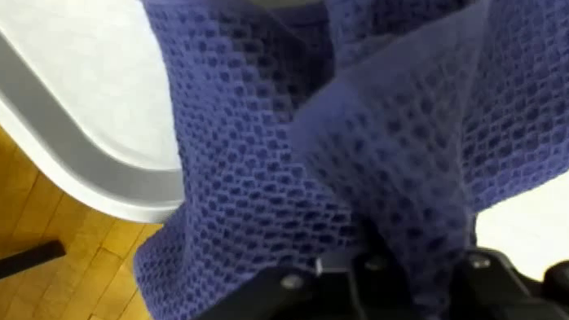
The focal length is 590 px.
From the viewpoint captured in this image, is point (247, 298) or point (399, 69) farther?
point (399, 69)

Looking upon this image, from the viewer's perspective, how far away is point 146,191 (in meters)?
0.273

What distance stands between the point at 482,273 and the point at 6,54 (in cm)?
21.4

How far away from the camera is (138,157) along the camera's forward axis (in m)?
0.275

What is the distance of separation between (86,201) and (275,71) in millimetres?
142

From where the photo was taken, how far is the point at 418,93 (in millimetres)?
137

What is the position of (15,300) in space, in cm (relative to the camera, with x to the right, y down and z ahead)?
(-63.5, 33.4, 139.9)

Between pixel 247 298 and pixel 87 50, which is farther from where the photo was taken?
pixel 87 50

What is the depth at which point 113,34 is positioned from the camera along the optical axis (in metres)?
0.245

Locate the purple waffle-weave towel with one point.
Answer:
(247,107)

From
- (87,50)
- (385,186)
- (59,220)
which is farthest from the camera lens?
(59,220)

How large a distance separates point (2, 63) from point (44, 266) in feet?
3.931

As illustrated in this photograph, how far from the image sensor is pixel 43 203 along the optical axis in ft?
4.071

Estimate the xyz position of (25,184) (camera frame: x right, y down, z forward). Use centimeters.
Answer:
(-53.1, 5.0, 122.0)

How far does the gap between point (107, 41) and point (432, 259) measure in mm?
172

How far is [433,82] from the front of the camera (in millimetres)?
140

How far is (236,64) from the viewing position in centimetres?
16.8

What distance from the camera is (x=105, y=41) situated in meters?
0.247
